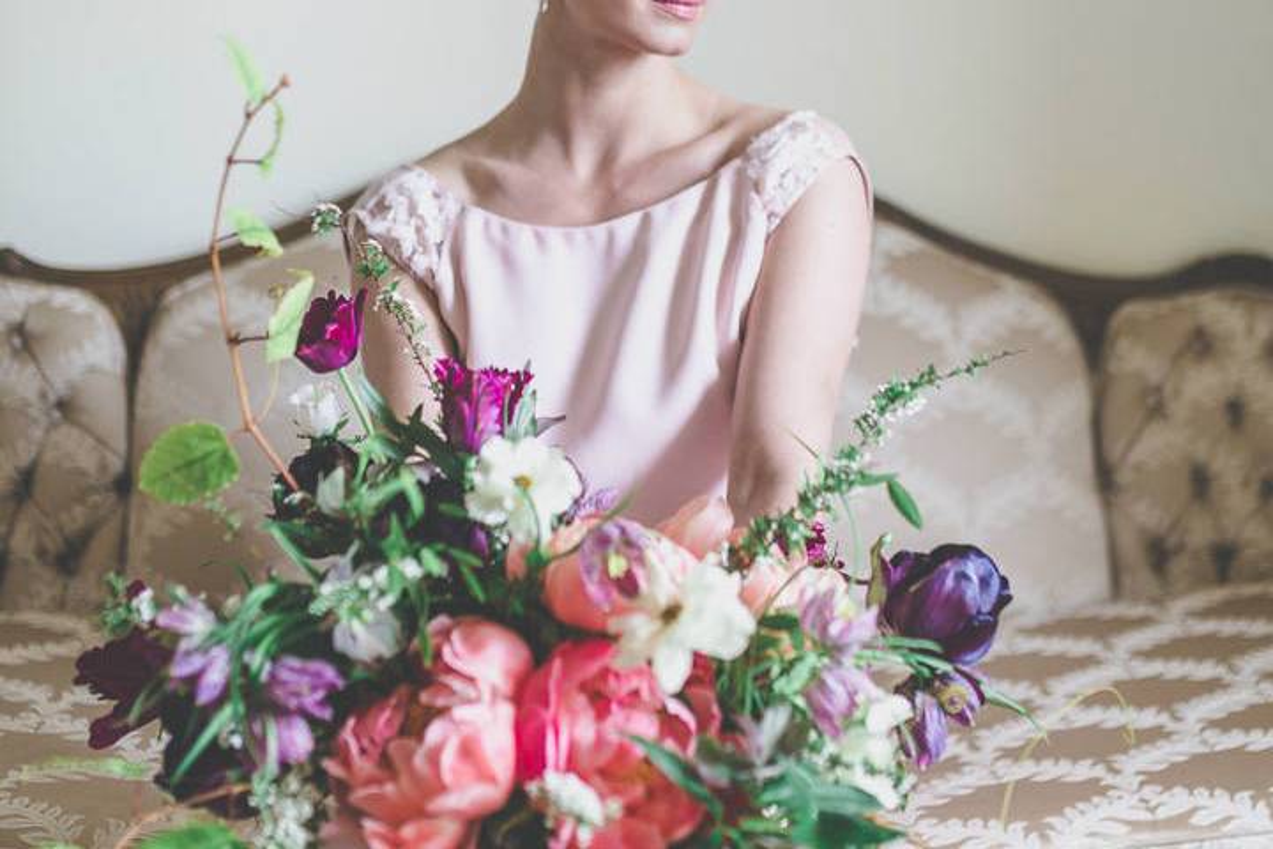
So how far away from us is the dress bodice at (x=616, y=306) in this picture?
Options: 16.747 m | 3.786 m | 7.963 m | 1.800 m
1.800 m
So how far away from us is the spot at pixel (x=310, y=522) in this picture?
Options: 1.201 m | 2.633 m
1.201 m
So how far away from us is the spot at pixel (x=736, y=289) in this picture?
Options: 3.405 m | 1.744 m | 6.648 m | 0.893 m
1.744 m
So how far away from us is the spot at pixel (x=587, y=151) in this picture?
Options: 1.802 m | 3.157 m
1.802 m
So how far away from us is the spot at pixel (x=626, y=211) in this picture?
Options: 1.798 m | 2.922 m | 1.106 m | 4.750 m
1.798 m
